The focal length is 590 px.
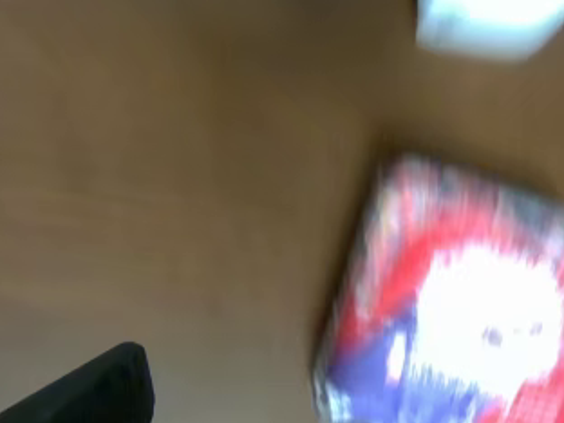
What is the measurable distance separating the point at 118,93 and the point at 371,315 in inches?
7.11

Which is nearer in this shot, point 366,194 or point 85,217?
point 85,217

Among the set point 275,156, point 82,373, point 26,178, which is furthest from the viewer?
point 275,156

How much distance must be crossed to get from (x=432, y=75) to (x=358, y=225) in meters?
0.113

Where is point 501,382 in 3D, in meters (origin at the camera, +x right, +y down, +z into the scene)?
(0.111, 0.087, 0.288)

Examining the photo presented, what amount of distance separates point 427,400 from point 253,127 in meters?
0.176

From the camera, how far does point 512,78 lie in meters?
0.383

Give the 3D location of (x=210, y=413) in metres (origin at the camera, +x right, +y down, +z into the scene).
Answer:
(-0.035, 0.104, 0.321)

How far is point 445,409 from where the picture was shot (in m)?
0.286

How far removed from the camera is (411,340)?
28.4cm

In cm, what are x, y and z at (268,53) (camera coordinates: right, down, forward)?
(-0.7, -9.5, 35.3)

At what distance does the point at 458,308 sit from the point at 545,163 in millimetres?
155

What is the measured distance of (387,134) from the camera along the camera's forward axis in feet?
1.182

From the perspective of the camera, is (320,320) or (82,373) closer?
(82,373)

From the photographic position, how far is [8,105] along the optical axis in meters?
0.323

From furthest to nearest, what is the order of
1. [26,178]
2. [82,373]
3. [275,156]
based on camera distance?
1. [275,156]
2. [26,178]
3. [82,373]

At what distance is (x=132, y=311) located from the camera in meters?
0.321

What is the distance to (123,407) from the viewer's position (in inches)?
3.85

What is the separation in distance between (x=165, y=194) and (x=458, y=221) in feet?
0.515

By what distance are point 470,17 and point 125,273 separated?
0.770ft

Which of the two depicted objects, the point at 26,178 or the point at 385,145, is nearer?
the point at 26,178

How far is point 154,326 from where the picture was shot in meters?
0.322

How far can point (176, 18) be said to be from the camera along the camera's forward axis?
1.133 ft
